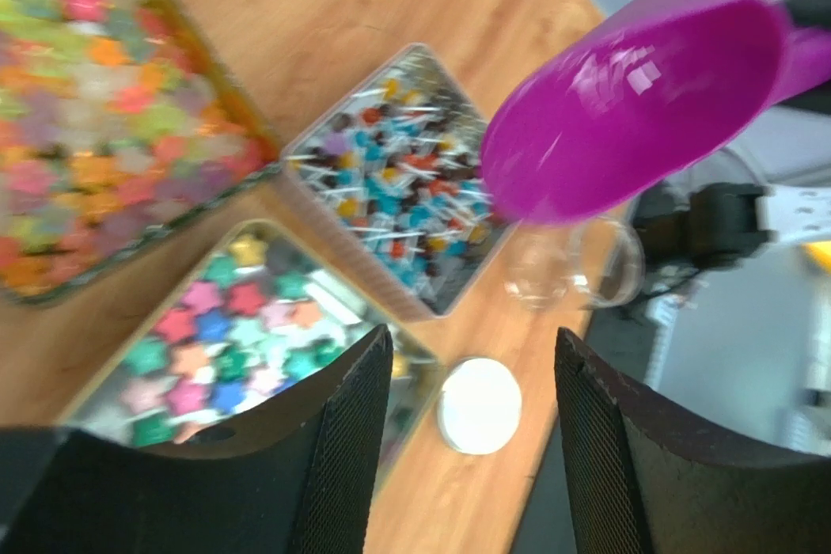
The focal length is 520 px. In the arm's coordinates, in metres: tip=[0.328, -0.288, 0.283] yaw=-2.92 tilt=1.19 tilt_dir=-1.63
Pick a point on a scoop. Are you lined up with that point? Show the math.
Scoop: at (634, 103)
Spot straight below the gripper: (259, 367)
Error right in the image ~ 0.058 m
Error up in the image ~ 0.089 m
Image right, in the arm's axes = (cos(yaw), sin(yaw)) = (cos(-2.92), sin(-2.92)) = (-0.976, -0.220)
Image up, in the arm's axes = (-sin(yaw), cos(yaw)) = (0.220, -0.976)
Move = error right * image right + error up * image up = 0.058 * (-0.976, -0.220) + 0.089 * (0.220, -0.976) = (-0.037, -0.100) m
Target = tip + move = (0.328, -0.288) + (-0.037, -0.100) = (0.291, -0.388) m
Length of the move = sqrt((-0.037)**2 + (-0.100)**2) = 0.107 m
Lined up (within 0.02 m)? 0.107 >= 0.02, so no
